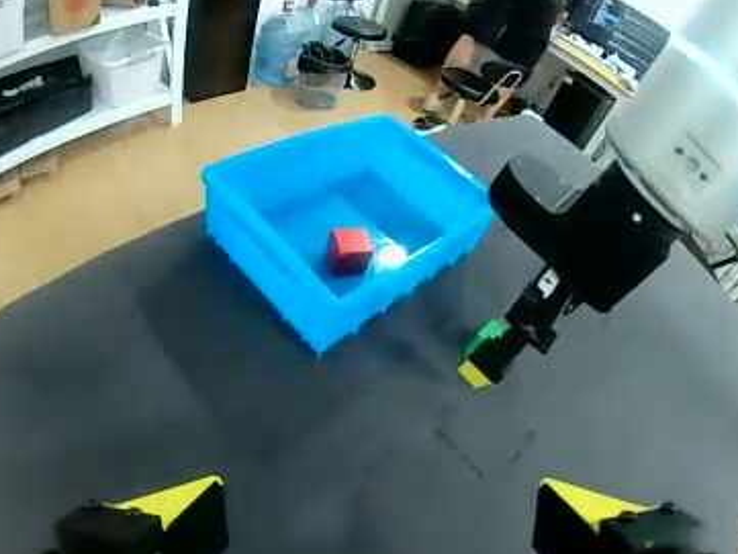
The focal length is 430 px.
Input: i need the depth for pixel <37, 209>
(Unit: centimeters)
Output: About 119.9 cm.
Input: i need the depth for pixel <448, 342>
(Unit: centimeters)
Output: About 36.0 cm.
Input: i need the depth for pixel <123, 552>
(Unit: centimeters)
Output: About 5.4 cm.
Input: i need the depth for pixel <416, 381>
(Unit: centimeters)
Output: About 32.6 cm.
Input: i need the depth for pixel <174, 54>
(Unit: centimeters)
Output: About 142.5 cm.
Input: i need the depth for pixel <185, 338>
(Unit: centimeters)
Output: About 29.7 cm.
